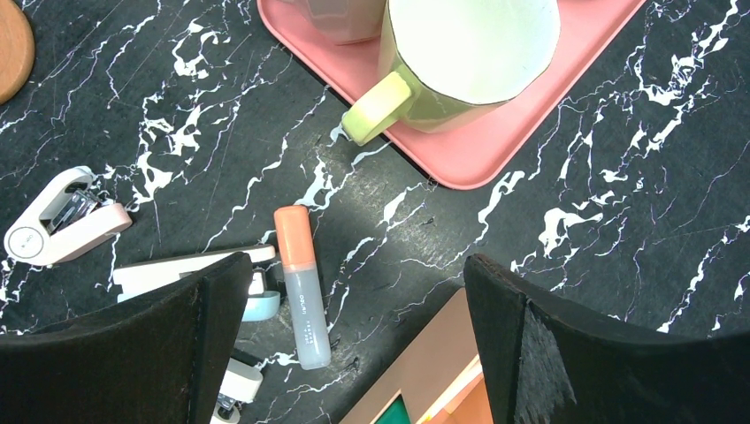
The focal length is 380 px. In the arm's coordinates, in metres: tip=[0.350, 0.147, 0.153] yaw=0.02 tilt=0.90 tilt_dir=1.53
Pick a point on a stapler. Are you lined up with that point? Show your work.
Stapler: pixel (69, 221)
Going straight down, the gripper lands at: (350, 244)
Gap right in the image ≈ -0.186 m
Gap up in the image ≈ 0.019 m
Image right, in the arm's axes = (cos(yaw), sin(yaw)) = (cos(0.02), sin(0.02)) = (1.000, 0.020)
Image up, in the arm's axes = (-sin(yaw), cos(yaw)) = (-0.020, 1.000)
Move = gap right * image right + gap up * image up = -0.186 * (1.000, 0.020) + 0.019 * (-0.020, 1.000) = (-0.186, 0.015) m
Goal = tip + move = (0.350, 0.147) + (-0.186, 0.015) = (0.164, 0.162) m
Length of the move = sqrt((-0.186)^2 + 0.015^2) = 0.187 m
Lined up (within 0.02 m)? 0.187 >= 0.02, so no
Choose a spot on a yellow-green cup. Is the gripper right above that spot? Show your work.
Yellow-green cup: pixel (467, 49)
Going straight down, the gripper lands at: (350, 244)
Gap right in the image ≈ 0.053 m
Gap up in the image ≈ 0.094 m
Image right, in the arm's axes = (cos(yaw), sin(yaw)) = (cos(0.02), sin(0.02)) = (1.000, 0.020)
Image up, in the arm's axes = (-sin(yaw), cos(yaw)) = (-0.020, 1.000)
Move = gap right * image right + gap up * image up = 0.053 * (1.000, 0.020) + 0.094 * (-0.020, 1.000) = (0.051, 0.095) m
Goal = tip + move = (0.350, 0.147) + (0.051, 0.095) = (0.401, 0.242) m
Length of the move = sqrt(0.051^2 + 0.095^2) = 0.108 m
Lined up (within 0.02 m)? 0.108 >= 0.02, so no
